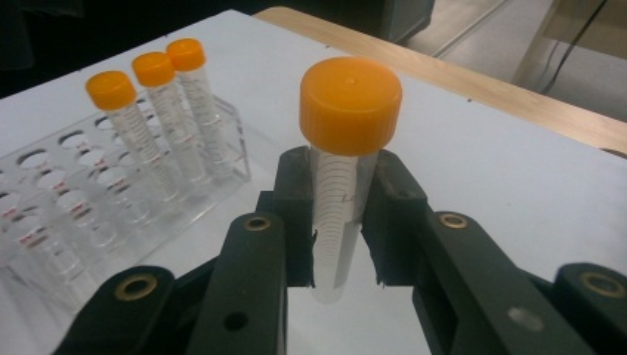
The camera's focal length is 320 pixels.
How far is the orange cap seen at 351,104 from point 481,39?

227.0 cm

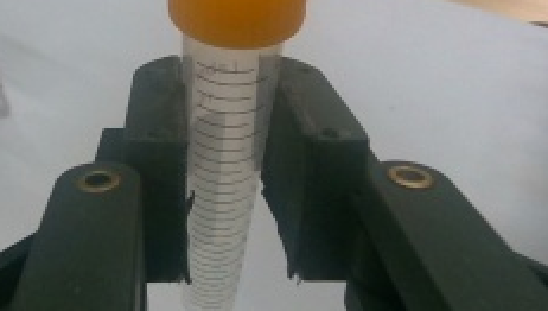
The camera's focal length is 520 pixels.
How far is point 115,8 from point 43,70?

7.6 cm

